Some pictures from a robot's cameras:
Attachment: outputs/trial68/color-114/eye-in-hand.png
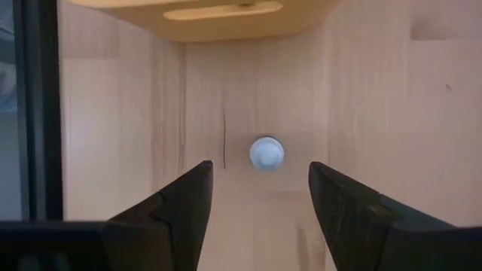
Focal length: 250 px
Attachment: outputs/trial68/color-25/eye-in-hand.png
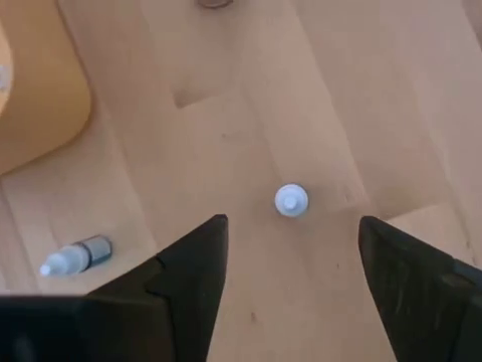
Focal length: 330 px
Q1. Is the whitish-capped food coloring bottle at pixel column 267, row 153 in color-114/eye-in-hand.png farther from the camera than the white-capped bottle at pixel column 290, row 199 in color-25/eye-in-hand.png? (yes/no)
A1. No

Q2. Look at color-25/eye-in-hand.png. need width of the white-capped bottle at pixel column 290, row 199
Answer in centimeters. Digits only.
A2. 1.9

